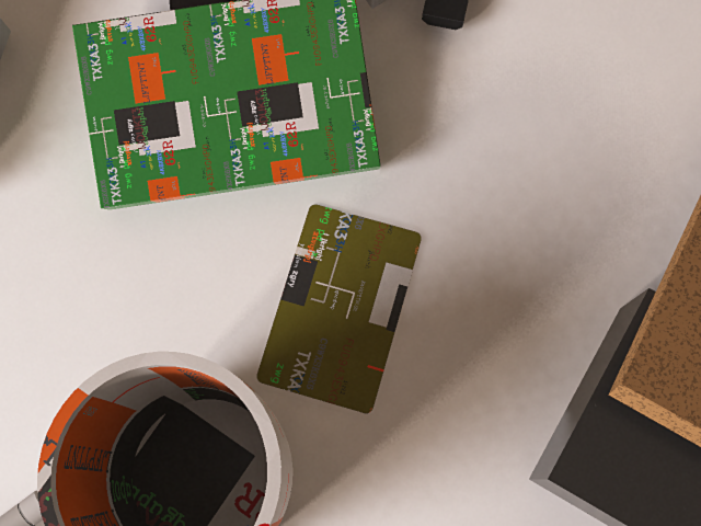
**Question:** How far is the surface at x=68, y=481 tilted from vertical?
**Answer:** Approximately 1 degree.

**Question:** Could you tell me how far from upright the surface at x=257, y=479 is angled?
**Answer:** Approximately 90 degrees.

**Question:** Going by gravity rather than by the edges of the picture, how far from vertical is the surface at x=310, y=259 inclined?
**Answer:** Approximately 90 degrees.

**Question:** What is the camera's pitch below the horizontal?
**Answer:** Approximately 77 degrees.

